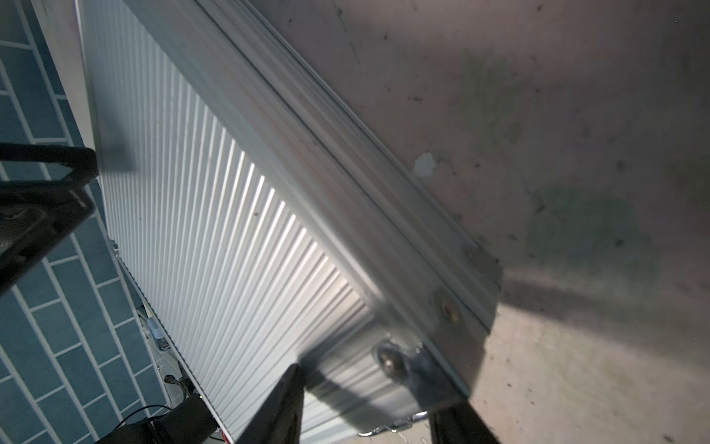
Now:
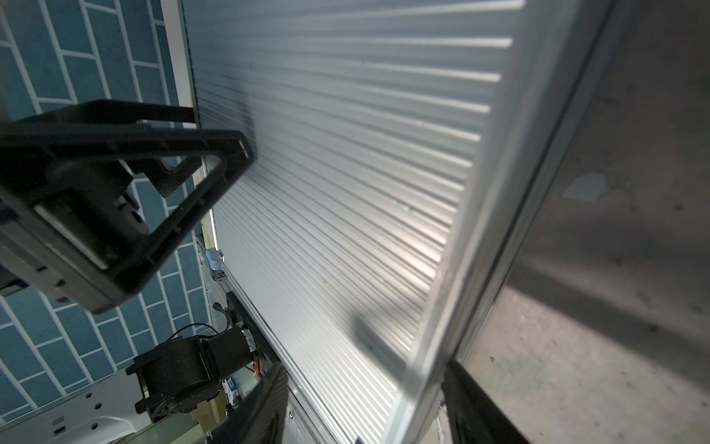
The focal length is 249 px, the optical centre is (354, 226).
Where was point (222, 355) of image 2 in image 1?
[179, 432]
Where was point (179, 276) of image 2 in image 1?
[122, 359]
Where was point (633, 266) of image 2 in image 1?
[468, 217]
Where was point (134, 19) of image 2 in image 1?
[30, 95]
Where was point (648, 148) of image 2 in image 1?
[447, 127]
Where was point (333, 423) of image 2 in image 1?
out of view
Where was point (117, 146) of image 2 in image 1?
moved
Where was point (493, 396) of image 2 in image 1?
hidden
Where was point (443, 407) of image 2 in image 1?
moved
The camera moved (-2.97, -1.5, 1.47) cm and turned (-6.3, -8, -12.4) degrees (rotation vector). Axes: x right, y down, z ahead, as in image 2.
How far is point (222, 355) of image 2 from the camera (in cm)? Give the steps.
In image 1: (179, 432)
Lens distortion: small, but non-square pixels can throw off triangulation
Depth ~ 35.6 cm
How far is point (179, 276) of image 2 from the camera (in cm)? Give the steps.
In image 1: (122, 359)
Lens distortion: small, but non-square pixels can throw off triangulation
Depth ~ 59.7 cm
